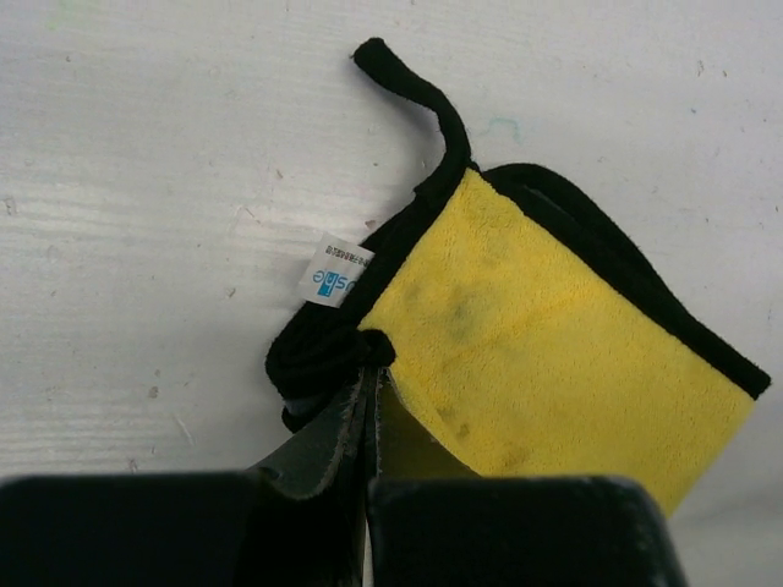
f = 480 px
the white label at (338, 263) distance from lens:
14.8 cm
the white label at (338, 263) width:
1.5 cm
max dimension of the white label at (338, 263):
2.1 cm
